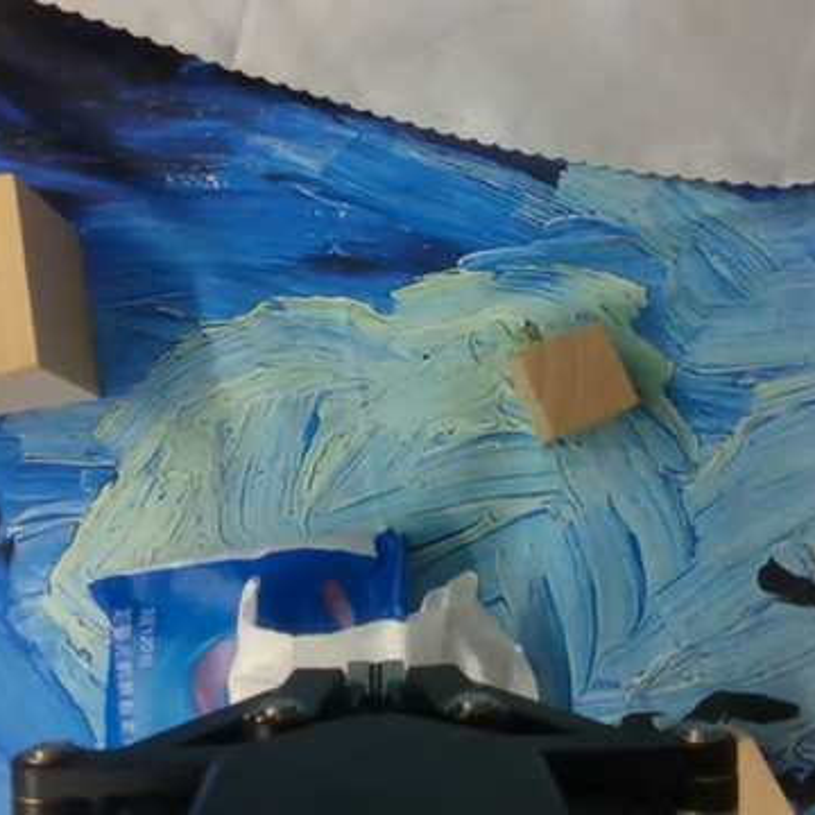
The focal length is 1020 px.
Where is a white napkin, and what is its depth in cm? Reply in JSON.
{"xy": [449, 635], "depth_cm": 29.1}
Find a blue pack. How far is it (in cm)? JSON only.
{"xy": [333, 580], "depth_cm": 29.8}
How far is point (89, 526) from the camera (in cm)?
33.8
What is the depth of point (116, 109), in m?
0.362
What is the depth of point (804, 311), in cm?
34.9
